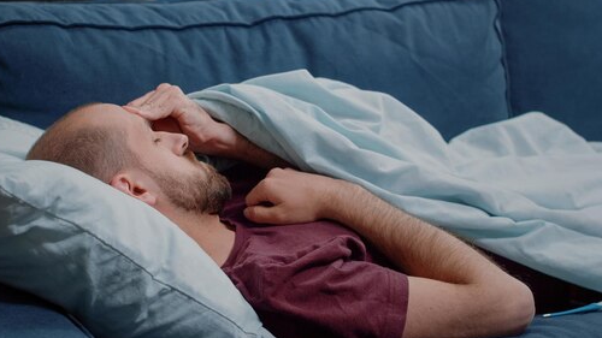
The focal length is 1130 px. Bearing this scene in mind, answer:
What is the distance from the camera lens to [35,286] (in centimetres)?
127

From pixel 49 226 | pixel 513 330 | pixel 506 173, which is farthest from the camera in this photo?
pixel 506 173

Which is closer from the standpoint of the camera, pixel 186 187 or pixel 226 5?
pixel 186 187

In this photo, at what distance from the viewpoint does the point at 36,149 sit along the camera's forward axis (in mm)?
1512

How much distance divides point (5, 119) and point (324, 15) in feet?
1.96

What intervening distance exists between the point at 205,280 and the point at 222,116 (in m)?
0.42

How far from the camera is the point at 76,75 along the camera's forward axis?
171 cm

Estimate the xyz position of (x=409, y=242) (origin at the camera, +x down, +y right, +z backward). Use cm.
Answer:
(10, 15, -152)

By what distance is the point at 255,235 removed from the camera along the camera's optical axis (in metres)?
1.53

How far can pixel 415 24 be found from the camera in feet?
6.63

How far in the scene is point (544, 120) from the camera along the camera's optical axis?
2029 millimetres

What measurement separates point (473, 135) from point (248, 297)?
2.40 feet

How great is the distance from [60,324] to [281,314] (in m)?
0.28

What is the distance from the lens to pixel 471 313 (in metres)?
1.42

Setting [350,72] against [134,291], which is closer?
[134,291]

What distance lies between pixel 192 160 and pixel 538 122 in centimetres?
75

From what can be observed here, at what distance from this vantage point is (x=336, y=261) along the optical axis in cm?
144

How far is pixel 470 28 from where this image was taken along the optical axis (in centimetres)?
206

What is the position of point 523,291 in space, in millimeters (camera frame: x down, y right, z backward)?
(159, 288, -1466)

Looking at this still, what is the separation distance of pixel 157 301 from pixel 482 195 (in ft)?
1.95

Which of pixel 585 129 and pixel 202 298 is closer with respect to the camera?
pixel 202 298

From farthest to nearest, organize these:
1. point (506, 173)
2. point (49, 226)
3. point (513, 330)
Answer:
point (506, 173) → point (513, 330) → point (49, 226)

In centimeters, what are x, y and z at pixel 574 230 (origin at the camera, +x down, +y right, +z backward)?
(9, 41, -171)
